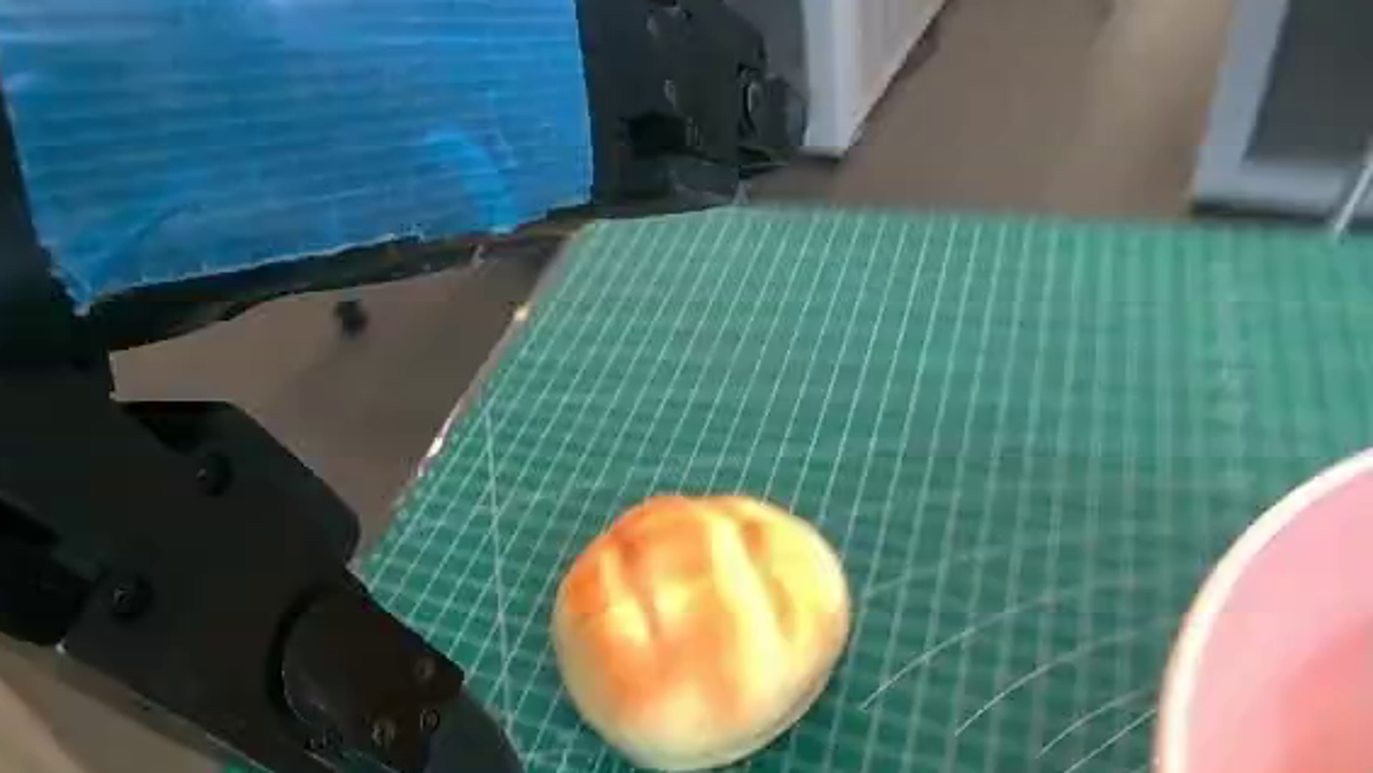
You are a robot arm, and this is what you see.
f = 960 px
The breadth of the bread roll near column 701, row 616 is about 8 centimetres.
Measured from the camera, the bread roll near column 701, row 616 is 23 centimetres away.
